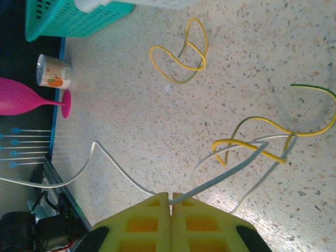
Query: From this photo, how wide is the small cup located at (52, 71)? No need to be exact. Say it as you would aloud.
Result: ninety millimetres
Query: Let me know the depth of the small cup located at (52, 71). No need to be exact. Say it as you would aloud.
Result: four hundred seventy-four millimetres
